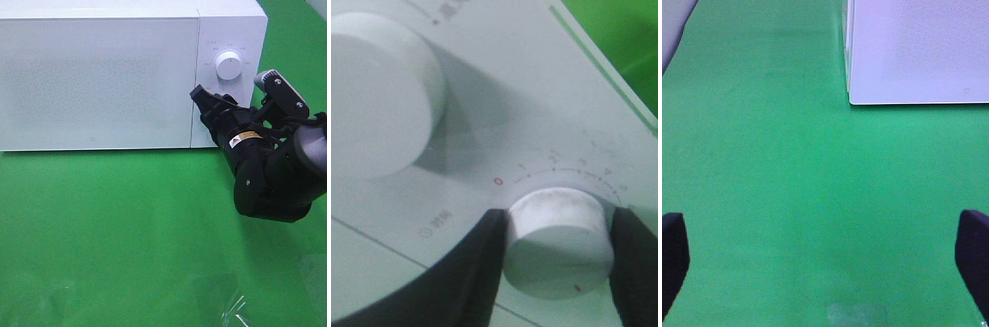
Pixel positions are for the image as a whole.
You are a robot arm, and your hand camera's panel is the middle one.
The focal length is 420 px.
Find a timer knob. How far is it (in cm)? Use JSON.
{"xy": [554, 233], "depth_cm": 10.9}
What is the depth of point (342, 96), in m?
0.087
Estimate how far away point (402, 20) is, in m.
0.096
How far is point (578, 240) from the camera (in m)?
0.111
